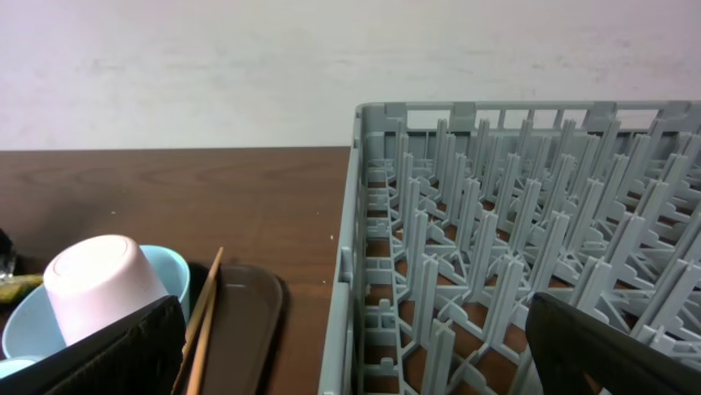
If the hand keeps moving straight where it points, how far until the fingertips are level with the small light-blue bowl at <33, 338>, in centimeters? 11.6 centimeters.
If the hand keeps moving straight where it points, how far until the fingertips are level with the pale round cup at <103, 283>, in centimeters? 11.0 centimeters.
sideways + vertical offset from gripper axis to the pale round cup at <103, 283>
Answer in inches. 6.2 inches left; 2.9 inches down.
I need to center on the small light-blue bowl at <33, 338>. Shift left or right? Left.
